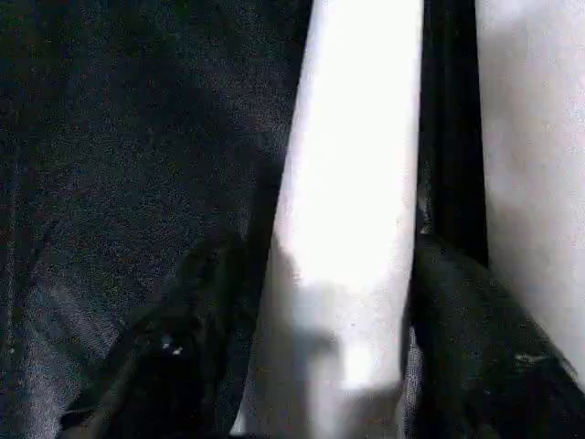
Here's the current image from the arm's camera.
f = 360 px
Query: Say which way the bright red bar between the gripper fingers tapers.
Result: The bar is white, not red.
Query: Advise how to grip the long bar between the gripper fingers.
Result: Close the fingers evenly on its two long sides and keep it from twisting as you lift.
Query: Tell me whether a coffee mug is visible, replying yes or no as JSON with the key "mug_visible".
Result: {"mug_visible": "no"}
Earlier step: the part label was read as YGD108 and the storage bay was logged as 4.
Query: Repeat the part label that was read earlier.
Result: YGD108
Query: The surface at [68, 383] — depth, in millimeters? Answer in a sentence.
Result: As far as I can tell, the surface at [68, 383] is 120mm from the camera.
